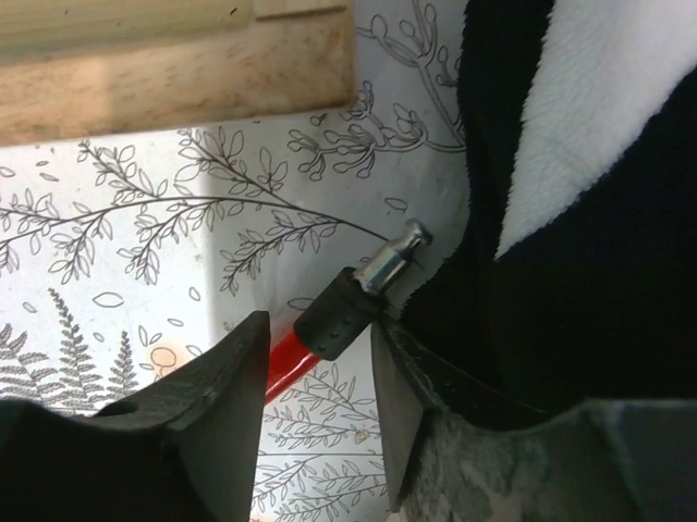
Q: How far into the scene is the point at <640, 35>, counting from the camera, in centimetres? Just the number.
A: 7.4
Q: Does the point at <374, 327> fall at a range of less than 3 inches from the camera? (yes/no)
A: no
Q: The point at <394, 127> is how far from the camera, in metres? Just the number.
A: 0.134
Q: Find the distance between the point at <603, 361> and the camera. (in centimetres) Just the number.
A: 8.4
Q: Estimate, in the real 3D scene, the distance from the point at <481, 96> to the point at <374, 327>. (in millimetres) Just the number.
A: 72
